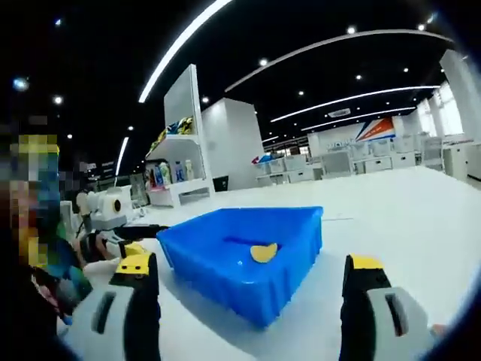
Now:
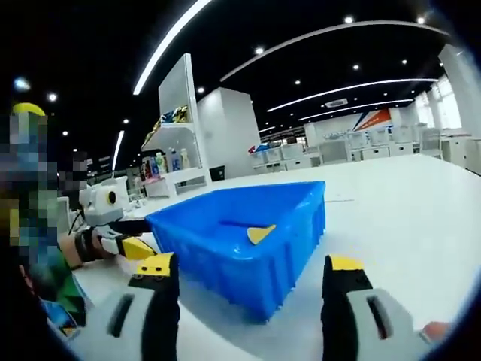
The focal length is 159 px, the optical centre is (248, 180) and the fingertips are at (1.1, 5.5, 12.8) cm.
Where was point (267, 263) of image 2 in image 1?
[267, 284]
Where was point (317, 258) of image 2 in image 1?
[313, 275]
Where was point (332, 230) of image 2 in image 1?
[330, 248]
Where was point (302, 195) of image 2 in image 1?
[302, 220]
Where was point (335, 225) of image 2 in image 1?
[332, 244]
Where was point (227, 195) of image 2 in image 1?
[230, 215]
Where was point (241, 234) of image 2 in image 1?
[245, 252]
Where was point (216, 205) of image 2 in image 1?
[219, 224]
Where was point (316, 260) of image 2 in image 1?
[311, 277]
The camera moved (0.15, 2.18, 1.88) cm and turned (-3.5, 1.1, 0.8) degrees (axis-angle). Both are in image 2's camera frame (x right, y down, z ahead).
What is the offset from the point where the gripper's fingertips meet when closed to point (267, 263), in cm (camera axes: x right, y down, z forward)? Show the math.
Match in image 1: (267, 284)
Lens distortion: too large to triangulate
Depth ≈ 8.3 cm
Right of the camera ≈ 1.1 cm
Down from the camera ≈ 4.8 cm
Offset = (right, down, depth) - fingertips = (1.1, 4.8, 8.3) - (1.1, 5.5, 12.8) = (0.0, -0.7, -4.5) cm
Between the fingers? maybe
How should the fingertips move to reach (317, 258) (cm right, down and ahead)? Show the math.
Match in image 1: (313, 275)
Lens distortion: too large to triangulate
Depth ≈ 15.3 cm
Right of the camera ≈ 7.8 cm
Down from the camera ≈ 8.9 cm
Offset = (right, down, depth) - fingertips = (7.8, 8.9, 15.3) - (1.1, 5.5, 12.8) = (6.7, 3.4, 2.5) cm
Between the fingers? no
